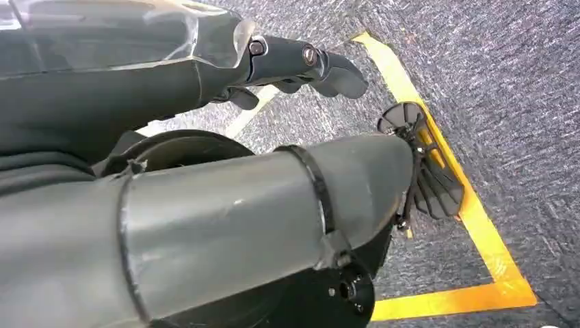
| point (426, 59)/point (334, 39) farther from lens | point (334, 39) |
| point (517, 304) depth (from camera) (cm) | 49.2 |
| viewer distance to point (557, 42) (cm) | 41.9 |
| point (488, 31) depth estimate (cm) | 47.5 |
